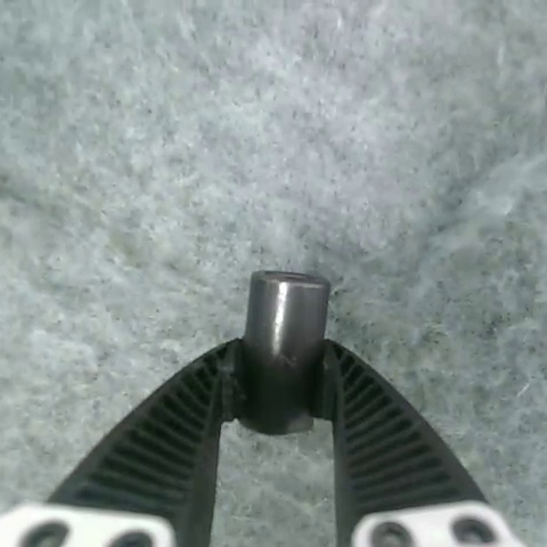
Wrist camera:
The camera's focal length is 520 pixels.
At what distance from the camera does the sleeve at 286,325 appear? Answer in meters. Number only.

0.120

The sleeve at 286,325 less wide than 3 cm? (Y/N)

Y

